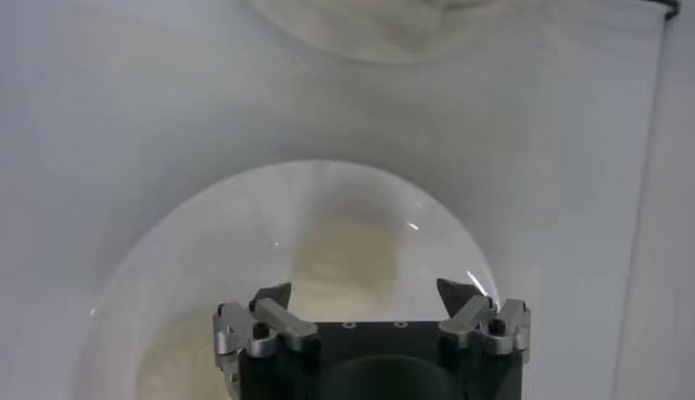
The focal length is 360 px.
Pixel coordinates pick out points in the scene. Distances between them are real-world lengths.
Operator: Based on this photo, what's the distance between point (x=127, y=67) and point (x=68, y=238)?
Robot: 118 mm
Operator: Compute the depth of point (x=127, y=67) in camera coordinates.
Robot: 236 mm
Operator: Give the depth of point (x=4, y=126) relative to the camera.
Robot: 219 mm
Operator: From this vantage point, how far off is point (x=63, y=192)?
Robot: 228 mm
Operator: How far does the camera sit from point (x=111, y=242)?
Robot: 236 mm
Operator: Work out how far point (x=104, y=229) is from the camera's viewpoint.
Robot: 235 mm
